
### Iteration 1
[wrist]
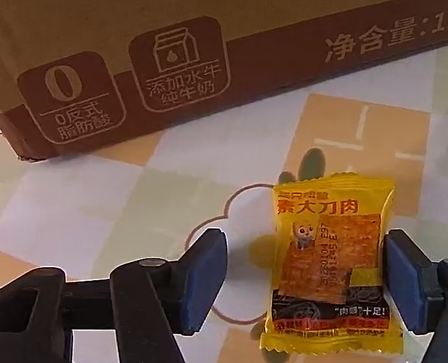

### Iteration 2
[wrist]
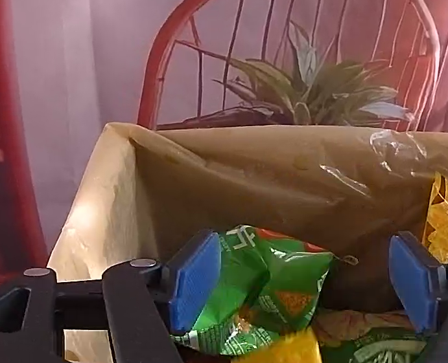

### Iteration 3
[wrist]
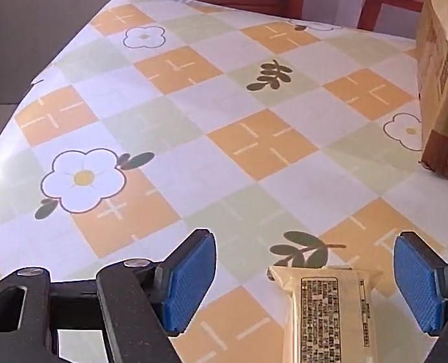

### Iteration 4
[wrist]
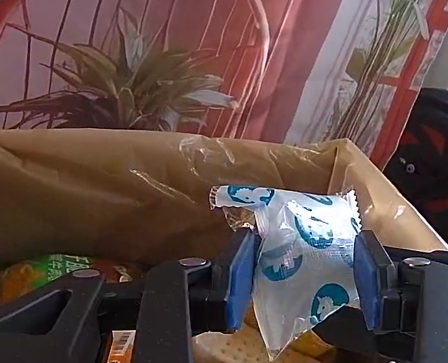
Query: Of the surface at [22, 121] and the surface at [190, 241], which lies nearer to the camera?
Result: The surface at [190, 241].
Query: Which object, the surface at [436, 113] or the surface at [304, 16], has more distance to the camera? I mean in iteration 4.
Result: The surface at [436, 113].
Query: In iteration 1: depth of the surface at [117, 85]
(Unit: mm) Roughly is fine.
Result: Roughly 179 millimeters.
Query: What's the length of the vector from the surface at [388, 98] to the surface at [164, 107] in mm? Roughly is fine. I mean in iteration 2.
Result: Roughly 292 millimeters.
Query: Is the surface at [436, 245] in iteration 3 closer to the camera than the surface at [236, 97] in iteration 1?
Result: Nope.
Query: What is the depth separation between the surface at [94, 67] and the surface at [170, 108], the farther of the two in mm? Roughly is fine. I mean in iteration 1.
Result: Roughly 28 millimeters.
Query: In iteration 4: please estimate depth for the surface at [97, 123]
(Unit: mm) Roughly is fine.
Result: Roughly 564 millimeters.
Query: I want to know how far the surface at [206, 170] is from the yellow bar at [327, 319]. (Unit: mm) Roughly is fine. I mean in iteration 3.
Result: Roughly 136 millimeters.
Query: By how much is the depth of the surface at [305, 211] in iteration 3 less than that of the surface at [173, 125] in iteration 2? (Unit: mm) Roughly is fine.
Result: 226 millimeters.
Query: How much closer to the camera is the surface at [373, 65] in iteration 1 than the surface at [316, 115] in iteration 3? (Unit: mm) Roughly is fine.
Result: 137 millimeters.
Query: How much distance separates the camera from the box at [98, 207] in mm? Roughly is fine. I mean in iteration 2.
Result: Roughly 218 millimeters.
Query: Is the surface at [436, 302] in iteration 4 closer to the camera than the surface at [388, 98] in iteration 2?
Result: Yep.
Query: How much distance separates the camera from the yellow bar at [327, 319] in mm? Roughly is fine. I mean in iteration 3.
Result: Roughly 209 millimeters.
